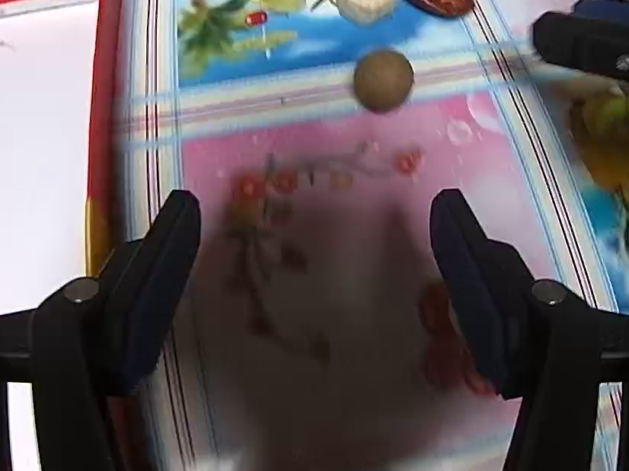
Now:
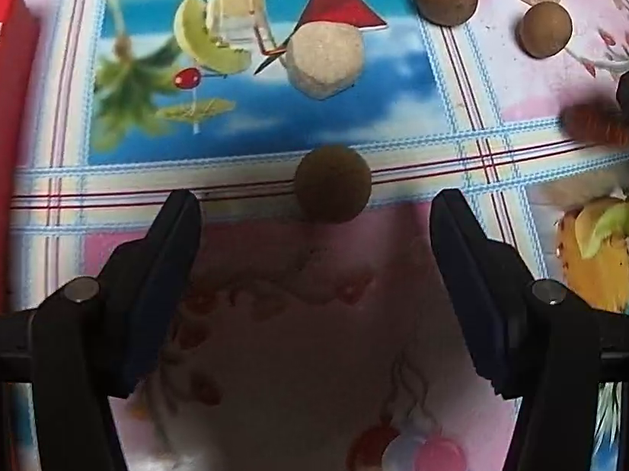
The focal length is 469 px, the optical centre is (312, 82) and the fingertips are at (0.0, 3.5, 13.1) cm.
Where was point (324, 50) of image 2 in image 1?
out of view
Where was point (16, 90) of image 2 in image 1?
[111, 40]
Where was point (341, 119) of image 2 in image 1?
[384, 39]
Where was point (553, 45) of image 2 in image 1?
out of view
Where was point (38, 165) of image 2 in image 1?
[134, 95]
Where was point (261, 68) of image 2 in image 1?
[315, 6]
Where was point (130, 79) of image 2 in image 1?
[208, 23]
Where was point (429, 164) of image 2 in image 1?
[457, 69]
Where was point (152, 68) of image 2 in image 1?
[225, 13]
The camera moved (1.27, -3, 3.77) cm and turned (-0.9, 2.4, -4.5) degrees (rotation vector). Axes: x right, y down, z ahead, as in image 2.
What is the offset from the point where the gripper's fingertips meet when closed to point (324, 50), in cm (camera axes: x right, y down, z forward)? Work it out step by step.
Same point in image 1: out of view, so can't triangulate
Estimated depth ≈ 14.7 cm
Right of the camera = (x - centre x) * depth / focal length = (324 - 312) * 14.7 / 469 = 0.4 cm
Down from the camera = (y - centre y) * depth / focal length = (50 - 82) * 14.7 / 469 = -1.0 cm
From the fingertips = (right, down, depth) - fingertips = (0.4, -1.0, 14.7) - (0.0, 3.5, 13.1) = (0.4, -4.5, 1.6) cm
Between the fingers? no
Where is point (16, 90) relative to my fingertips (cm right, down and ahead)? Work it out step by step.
Same point in image 1: (111, 40)
Lens distortion: too large to triangulate
Estimated depth ≈ 13.3 cm
Right of the camera ≈ -9.8 cm
Down from the camera ≈ 0.3 cm
From the fingertips = (right, down, depth) - fingertips = (-9.8, 0.3, 13.3) - (0.0, 3.5, 13.1) = (-9.8, -3.2, 0.2) cm
Between the fingers? no
